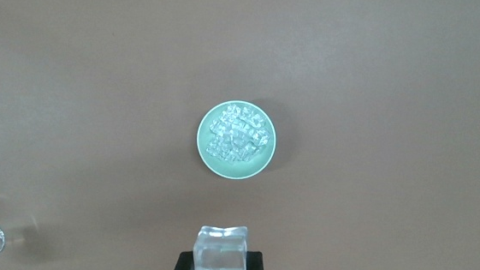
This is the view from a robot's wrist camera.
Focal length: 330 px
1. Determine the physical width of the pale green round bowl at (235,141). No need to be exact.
14 cm
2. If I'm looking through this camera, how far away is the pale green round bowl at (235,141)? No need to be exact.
59 cm
